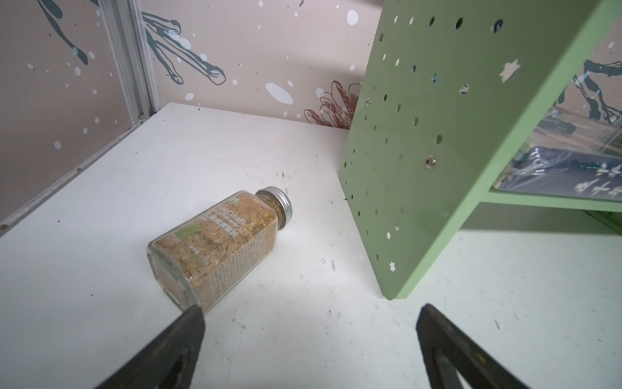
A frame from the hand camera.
Verify: TCP axis passes within 1.3 in of the spice bottle at [219, 242]. (yes/no)

No

Question for the scene: gripper goes 4 in ahead in its facing direction — is the spice bottle at [219, 242] still beyond it? (yes/no)

No

